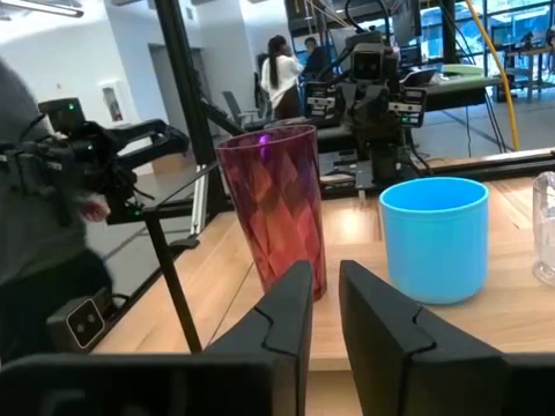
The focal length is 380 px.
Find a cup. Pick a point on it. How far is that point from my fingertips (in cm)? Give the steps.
Where the fingertips would meet: at (333, 275), depth: about 10.9 cm
Cup: at (434, 212), depth: about 27.9 cm
Ahead = object depth - fingertip depth = 27.9 - 10.9 = 17.0 cm
Right of the fingertips: about 9.2 cm
Down from the fingertips: about -1.8 cm
Straight-line distance = sqrt(ahead^2 + right^2 + down^2) = sqrt(17.0^2 + 9.2^2 + (-1.8)^2) = 19.4 cm
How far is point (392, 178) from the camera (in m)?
0.750
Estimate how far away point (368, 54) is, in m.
0.568
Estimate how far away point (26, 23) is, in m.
4.195
